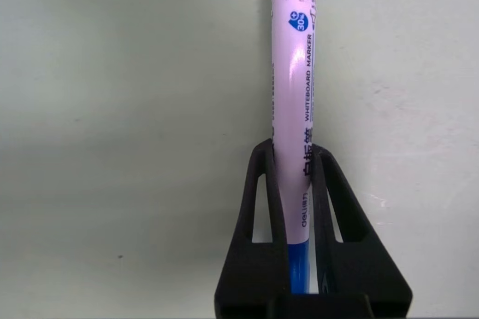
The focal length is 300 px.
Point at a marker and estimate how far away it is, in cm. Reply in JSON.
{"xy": [292, 86], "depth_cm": 10.7}
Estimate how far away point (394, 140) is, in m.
0.127
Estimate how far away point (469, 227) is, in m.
0.135
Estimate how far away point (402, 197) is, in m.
0.132
